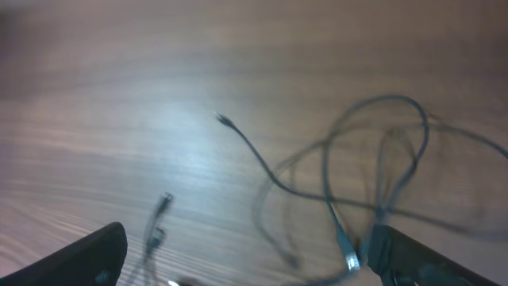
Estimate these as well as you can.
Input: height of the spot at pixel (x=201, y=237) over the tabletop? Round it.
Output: Roughly 0 inches
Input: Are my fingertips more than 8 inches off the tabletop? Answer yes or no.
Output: Yes
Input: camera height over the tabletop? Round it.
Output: Roughly 14 inches
